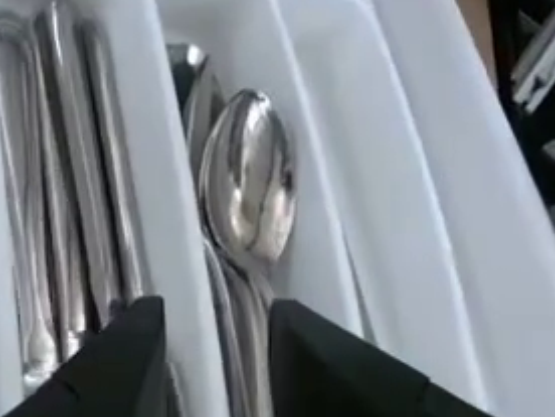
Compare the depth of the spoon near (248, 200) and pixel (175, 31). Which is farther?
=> It's pixel (175, 31).
